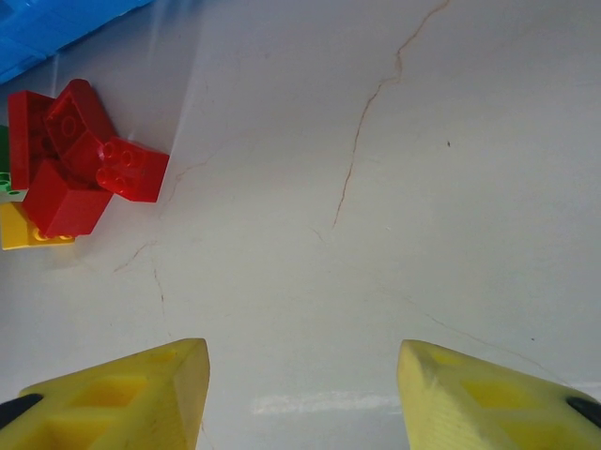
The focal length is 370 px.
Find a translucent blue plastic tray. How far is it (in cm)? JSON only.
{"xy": [36, 27], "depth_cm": 20.9}
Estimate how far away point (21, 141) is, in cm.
23.7
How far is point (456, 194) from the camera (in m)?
0.162
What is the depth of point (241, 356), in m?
0.208
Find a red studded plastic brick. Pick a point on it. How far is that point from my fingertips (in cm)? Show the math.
Where the fingertips would meet: at (304, 356), depth: about 9.4 cm
Red studded plastic brick: at (132, 172), depth: about 21.2 cm
Forward = object depth - fingertip depth = 21.2 - 9.4 = 11.8 cm
Right of the fingertips: about -9.7 cm
Down from the fingertips: about -6.4 cm
Straight-line distance = sqrt(forward^2 + right^2 + down^2) = sqrt(11.8^2 + (-9.7)^2 + (-6.4)^2) = 16.6 cm
